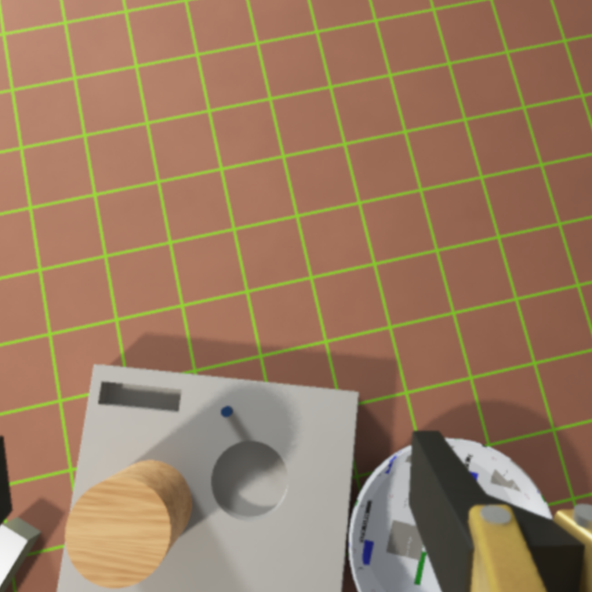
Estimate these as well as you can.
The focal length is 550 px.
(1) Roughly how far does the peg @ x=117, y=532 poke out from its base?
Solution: 5.5cm
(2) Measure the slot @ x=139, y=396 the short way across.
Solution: 1.3cm
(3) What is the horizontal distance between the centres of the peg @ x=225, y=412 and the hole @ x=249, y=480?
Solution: 3.9cm
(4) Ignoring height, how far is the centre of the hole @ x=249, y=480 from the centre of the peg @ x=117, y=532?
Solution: 5.6cm
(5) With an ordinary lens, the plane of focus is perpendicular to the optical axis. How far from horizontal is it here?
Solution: 8 degrees
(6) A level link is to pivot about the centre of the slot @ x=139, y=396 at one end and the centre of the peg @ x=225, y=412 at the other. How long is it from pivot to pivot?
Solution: 5.0cm
